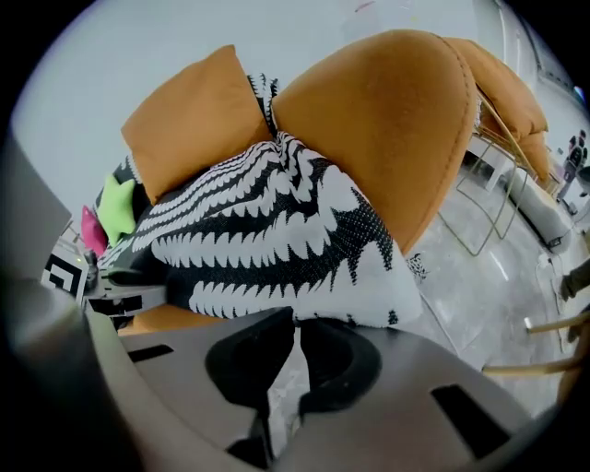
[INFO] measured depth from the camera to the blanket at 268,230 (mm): 142
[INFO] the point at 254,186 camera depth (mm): 192
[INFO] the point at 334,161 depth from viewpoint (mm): 120
